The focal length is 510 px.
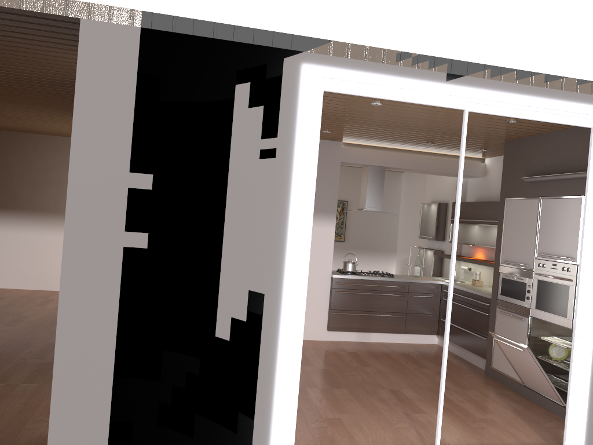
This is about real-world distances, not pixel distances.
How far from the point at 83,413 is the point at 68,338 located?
0.46 meters

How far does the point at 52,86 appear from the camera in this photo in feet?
16.3

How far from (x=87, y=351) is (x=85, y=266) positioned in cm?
51

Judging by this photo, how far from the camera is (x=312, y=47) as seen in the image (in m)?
3.31

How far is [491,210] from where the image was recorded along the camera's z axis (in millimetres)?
6577

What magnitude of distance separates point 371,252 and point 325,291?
134 inches

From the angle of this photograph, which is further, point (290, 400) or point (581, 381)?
point (581, 381)

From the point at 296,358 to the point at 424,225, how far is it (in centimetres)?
556

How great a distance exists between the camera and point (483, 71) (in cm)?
356

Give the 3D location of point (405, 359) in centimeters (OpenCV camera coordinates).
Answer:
(135, 169, 633)

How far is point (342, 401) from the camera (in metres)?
4.68

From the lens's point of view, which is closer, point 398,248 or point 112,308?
point 112,308

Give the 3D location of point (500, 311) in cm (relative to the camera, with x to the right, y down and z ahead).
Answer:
(227, 99, 572)

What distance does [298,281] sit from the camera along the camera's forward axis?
11.0 feet

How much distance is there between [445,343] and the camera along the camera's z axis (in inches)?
142

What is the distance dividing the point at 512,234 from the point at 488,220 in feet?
3.06

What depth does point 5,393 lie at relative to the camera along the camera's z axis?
13.9 feet

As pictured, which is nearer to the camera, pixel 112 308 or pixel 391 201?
pixel 112 308

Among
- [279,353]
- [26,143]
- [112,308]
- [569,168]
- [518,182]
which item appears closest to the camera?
[112,308]

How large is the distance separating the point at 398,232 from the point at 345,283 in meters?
3.68

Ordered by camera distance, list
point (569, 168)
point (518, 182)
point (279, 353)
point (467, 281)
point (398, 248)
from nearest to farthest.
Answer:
point (279, 353), point (569, 168), point (518, 182), point (467, 281), point (398, 248)

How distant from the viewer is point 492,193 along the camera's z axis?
23.4 feet

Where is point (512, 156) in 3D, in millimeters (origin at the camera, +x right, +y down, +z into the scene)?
(2427, -744, 5763)
